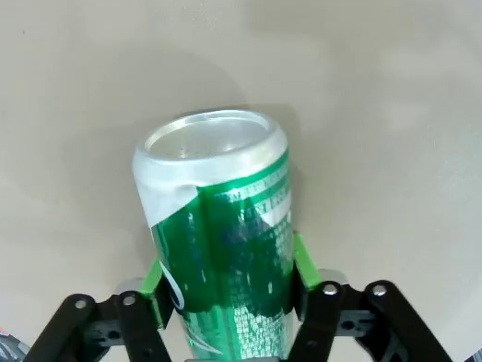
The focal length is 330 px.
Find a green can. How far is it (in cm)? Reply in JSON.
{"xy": [217, 196], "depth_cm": 9.3}
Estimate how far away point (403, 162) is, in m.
0.134
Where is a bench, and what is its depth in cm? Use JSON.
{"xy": [51, 30], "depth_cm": 13.5}
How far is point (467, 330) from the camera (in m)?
0.171
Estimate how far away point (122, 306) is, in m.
0.098
